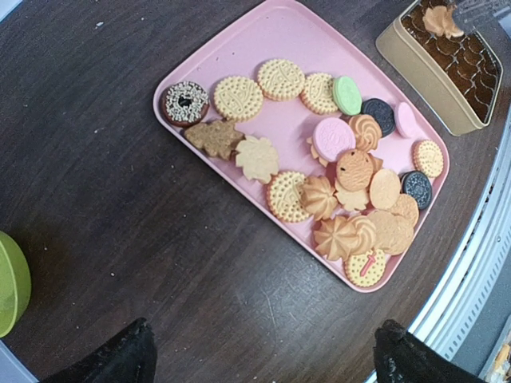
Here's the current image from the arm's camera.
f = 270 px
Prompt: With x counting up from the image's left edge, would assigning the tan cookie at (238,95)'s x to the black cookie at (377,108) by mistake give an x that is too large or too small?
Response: too small

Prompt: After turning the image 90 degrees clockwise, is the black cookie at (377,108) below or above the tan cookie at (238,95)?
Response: below

